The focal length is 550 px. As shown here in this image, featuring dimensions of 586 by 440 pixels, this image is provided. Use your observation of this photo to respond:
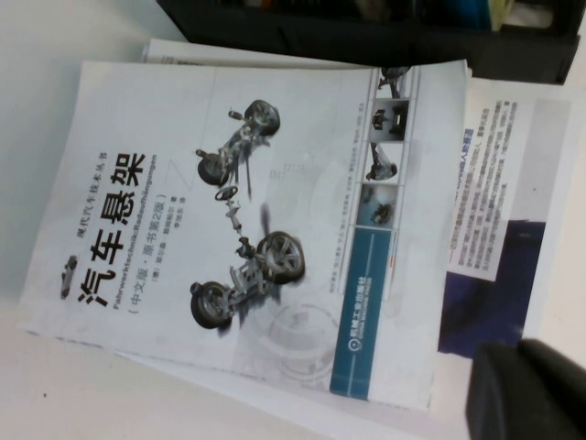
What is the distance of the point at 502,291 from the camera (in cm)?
30.4

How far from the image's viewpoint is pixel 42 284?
1.201 feet

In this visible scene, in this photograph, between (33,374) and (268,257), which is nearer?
(268,257)

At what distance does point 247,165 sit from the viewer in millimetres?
347

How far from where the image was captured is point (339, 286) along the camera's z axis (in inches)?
12.34

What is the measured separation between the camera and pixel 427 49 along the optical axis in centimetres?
32.0

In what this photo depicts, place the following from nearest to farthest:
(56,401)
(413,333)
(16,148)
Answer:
1. (413,333)
2. (56,401)
3. (16,148)

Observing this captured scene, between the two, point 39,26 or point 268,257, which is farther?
point 39,26

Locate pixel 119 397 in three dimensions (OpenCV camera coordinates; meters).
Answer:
(-0.120, 0.115, 0.393)

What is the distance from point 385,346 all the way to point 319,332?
0.037 metres

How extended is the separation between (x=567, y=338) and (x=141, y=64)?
32.6 centimetres

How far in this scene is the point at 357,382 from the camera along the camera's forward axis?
0.299m

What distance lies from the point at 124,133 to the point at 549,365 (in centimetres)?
33.1

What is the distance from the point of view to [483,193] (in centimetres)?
31.9

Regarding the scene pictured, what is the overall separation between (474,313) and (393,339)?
0.048 meters

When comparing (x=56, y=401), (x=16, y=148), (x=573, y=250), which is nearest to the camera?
(x=573, y=250)

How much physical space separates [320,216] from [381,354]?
8.6 centimetres

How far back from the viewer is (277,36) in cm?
35.2

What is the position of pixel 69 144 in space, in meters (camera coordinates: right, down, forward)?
(-0.153, -0.061, 0.387)

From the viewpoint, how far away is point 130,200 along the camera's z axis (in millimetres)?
363

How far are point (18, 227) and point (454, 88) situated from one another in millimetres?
351

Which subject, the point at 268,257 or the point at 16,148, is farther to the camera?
the point at 16,148

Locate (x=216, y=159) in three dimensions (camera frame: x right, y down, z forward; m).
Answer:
(-0.047, -0.047, 0.354)
